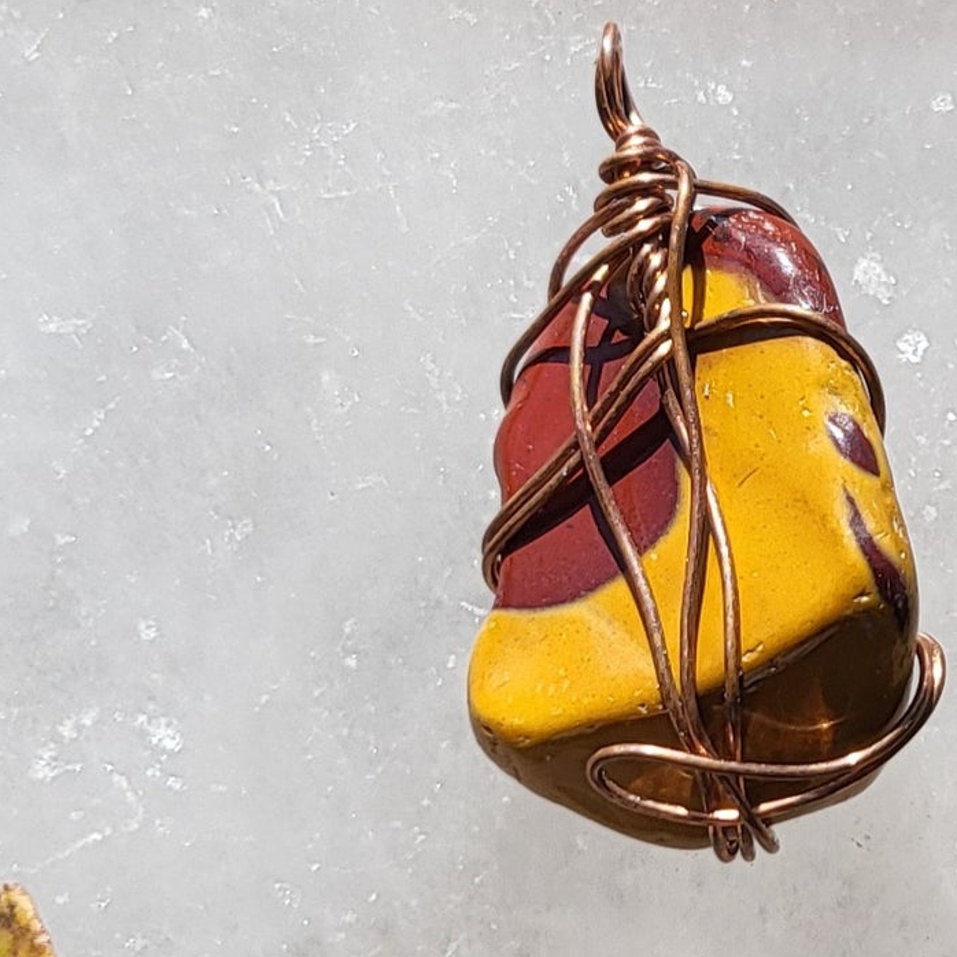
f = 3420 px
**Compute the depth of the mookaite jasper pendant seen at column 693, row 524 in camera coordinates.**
The camera is 6.3 inches from the mookaite jasper pendant seen at column 693, row 524.

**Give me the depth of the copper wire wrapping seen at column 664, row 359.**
Estimated at 6.4 inches.

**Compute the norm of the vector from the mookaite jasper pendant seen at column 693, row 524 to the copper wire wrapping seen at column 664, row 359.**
roughly 0.3 inches

